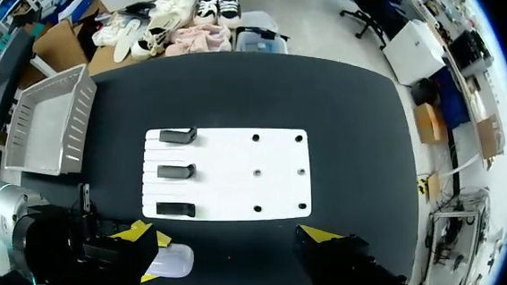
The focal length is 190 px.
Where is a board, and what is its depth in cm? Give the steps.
Pixel: (232, 153)
Endpoints: (226, 128), (226, 221)
Size in the image = 221 - 128 = 93 px
Actual size ≈ 16.1 cm
Distance = focal length × actual size / size in the image = 190 × 16.1 / 93 = 32.9 cm
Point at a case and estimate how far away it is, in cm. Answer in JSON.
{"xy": [173, 262], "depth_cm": 14.1}
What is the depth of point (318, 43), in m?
1.310
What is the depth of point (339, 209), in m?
0.311
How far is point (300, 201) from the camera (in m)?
0.308
